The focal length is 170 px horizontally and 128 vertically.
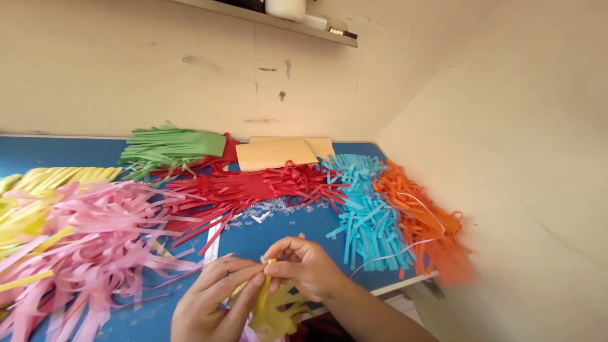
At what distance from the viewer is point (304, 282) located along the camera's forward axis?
217 mm

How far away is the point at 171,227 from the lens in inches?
15.03

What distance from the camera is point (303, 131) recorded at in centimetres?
62.4

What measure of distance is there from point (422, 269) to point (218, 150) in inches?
26.48

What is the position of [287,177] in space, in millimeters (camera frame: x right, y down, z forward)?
(-46, 22, 487)

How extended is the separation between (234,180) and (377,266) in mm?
441

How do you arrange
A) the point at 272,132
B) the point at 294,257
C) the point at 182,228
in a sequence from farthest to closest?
the point at 272,132
the point at 182,228
the point at 294,257

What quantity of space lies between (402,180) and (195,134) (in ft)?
2.21

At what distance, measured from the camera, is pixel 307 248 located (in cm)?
25.3

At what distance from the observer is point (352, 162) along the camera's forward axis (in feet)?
1.97

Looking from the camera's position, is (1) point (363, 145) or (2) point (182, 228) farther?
(1) point (363, 145)

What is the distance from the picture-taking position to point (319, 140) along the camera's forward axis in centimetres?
64.7

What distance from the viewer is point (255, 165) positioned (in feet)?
1.69

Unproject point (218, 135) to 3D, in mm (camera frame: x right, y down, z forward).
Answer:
(-275, -153, 567)

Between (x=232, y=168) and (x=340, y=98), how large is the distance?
429 mm

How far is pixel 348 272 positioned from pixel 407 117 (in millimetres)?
627

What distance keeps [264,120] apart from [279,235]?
1.450ft

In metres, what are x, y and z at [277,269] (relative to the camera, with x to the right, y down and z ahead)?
(-0.031, 0.160, 0.216)

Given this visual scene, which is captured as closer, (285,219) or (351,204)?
(285,219)

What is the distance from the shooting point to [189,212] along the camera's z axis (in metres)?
0.40

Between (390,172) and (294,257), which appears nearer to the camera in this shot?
(294,257)

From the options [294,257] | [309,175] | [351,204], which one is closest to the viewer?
[294,257]

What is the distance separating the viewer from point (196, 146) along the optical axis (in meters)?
0.51
